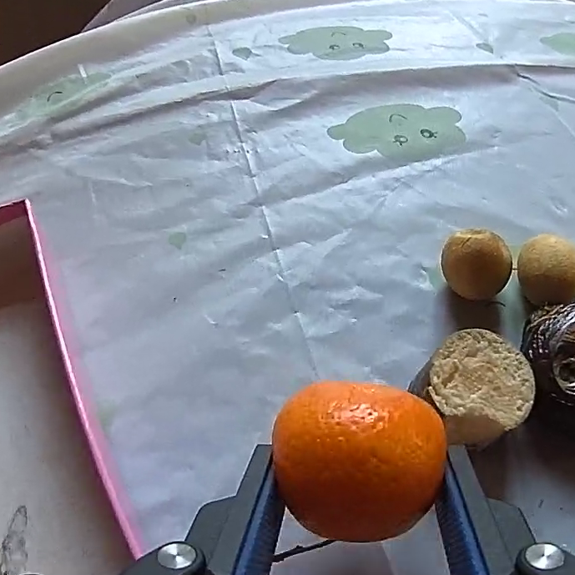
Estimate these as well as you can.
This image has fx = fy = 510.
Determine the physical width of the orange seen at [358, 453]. 36 millimetres
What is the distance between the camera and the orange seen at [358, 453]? 99 millimetres
